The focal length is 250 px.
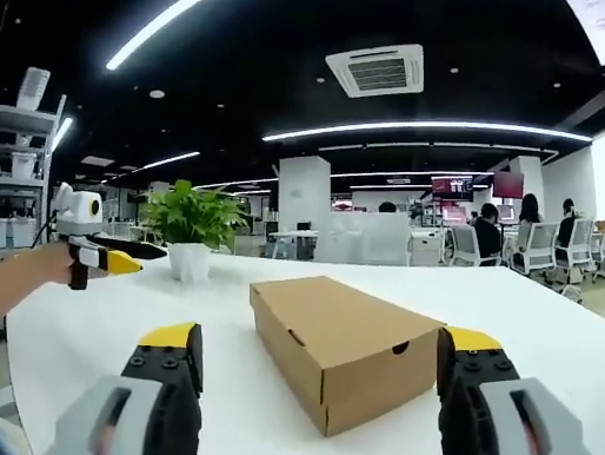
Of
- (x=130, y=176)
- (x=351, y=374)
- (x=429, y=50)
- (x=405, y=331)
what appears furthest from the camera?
(x=130, y=176)

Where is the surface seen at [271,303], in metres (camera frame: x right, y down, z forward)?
(-0.043, 0.105, 0.331)

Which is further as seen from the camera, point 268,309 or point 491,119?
point 491,119

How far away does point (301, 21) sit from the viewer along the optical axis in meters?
1.564

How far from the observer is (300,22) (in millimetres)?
1577

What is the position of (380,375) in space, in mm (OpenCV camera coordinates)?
(71, 138, 192)

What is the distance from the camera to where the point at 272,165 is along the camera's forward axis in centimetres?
530.8

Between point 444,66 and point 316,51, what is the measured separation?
1.398m

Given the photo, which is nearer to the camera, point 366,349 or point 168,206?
point 366,349

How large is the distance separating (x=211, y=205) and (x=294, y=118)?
10.467 feet

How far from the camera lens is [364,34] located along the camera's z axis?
5.505 feet

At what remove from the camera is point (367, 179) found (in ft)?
16.441

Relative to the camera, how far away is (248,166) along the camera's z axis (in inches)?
211.26

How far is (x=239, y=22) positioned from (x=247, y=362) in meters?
2.357

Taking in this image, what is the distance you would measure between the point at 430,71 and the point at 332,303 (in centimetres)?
285.4

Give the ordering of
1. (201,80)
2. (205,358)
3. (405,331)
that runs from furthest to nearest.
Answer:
(201,80), (205,358), (405,331)

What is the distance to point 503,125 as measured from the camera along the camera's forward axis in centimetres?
279.4

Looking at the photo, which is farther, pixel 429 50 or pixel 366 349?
pixel 429 50

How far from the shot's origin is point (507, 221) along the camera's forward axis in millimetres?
2541

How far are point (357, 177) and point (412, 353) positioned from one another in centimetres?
512.6

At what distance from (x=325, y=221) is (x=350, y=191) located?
4.063 meters

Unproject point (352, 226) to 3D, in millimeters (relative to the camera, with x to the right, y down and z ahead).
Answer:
(249, -2, 1217)

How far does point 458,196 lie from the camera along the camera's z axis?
2.860 meters
